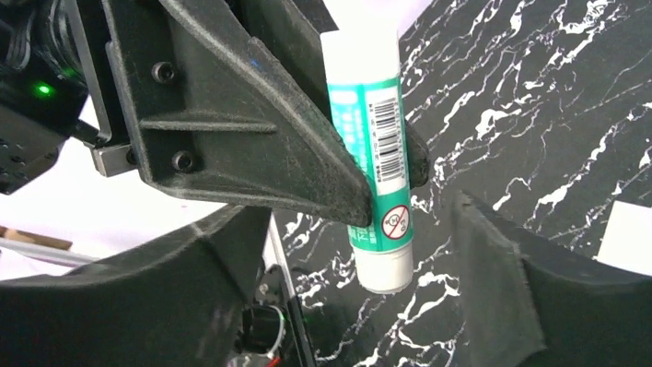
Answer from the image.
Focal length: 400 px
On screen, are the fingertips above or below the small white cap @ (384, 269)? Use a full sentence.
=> The fingertips appear above the small white cap @ (384, 269) in the camera image.
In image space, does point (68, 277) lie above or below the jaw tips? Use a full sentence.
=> Point (68, 277) appears below the jaw tips in the photo.
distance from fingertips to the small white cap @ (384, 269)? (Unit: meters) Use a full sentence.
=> The straight-line distance between the gripper tips and the small white cap @ (384, 269) is 0.041 metres.
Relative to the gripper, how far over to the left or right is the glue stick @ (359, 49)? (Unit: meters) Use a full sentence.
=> The lateral offset of the glue stick @ (359, 49) from the gripper fingertips is 0.003 metres right.
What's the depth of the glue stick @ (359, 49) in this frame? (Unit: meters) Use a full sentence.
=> The glue stick @ (359, 49) appears at a camera distance of 0.096 metres.
